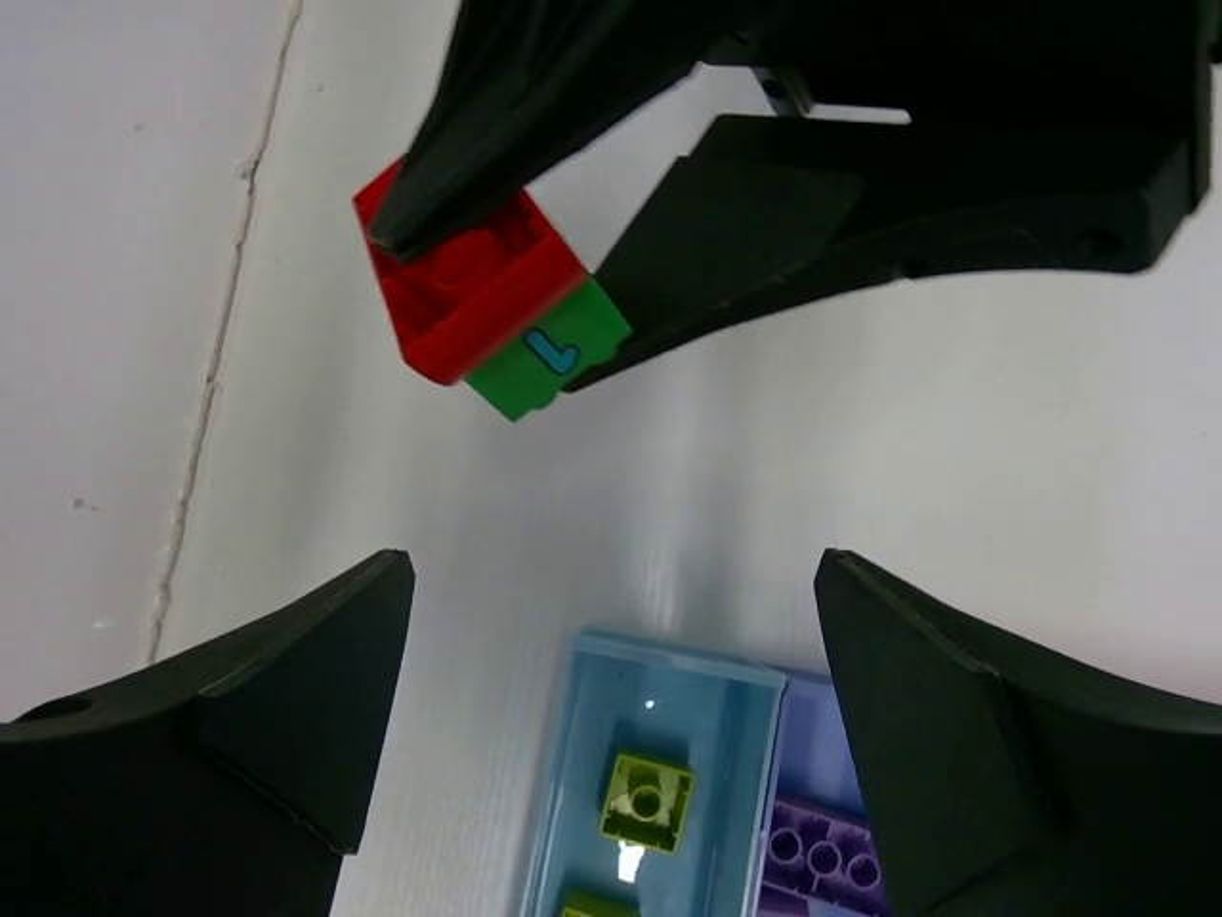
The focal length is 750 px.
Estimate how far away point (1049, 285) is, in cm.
35.0
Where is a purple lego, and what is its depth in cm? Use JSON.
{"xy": [821, 858], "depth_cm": 29.1}
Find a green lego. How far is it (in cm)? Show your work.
Position in the image: (646, 791)
Endpoints: (636, 843), (657, 760)
Apparent size = √((657 − 636)² + (843 − 760)²) = 86 px
Real size ≈ 3.2 cm
Distance from the camera = focal length × real size / apparent size = 750 × 3.2 / 86 = 27.9 cm
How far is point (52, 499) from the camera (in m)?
0.326
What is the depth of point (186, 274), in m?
0.342
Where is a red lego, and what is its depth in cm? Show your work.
Position in the image: (461, 300)
Endpoints: (392, 317), (575, 257)
Apparent size = √((575 − 392)² + (317 − 257)²) = 193 px
Real size ≈ 3.4 cm
Distance from the camera = focal length × real size / apparent size = 750 × 3.4 / 193 = 13.2 cm
